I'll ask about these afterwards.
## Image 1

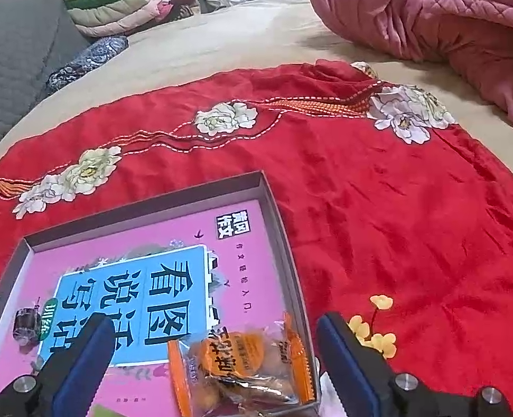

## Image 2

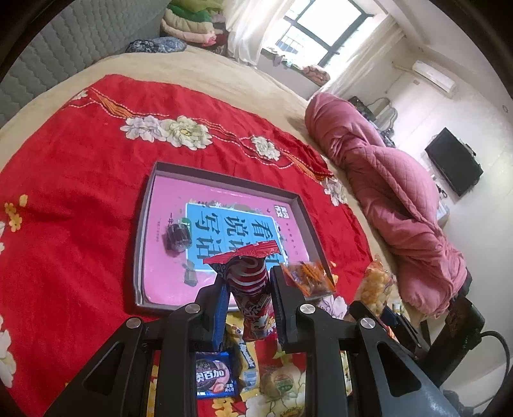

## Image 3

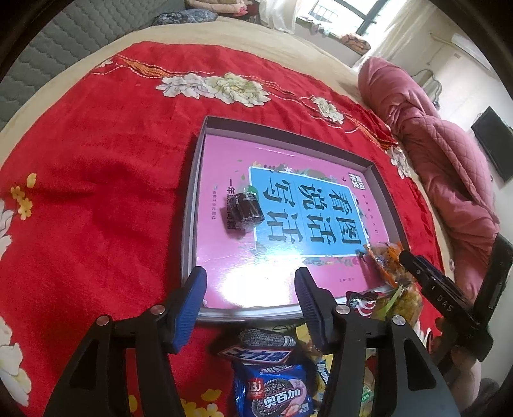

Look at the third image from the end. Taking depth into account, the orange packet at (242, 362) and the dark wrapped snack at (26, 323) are 207 mm apart.
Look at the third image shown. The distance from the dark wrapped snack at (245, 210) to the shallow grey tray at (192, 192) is 49 mm.
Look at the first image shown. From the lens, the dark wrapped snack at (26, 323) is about 226 mm away.
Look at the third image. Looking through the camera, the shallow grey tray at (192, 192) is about 165 mm away.
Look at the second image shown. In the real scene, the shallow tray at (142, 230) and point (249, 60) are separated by 2533 mm, point to point.
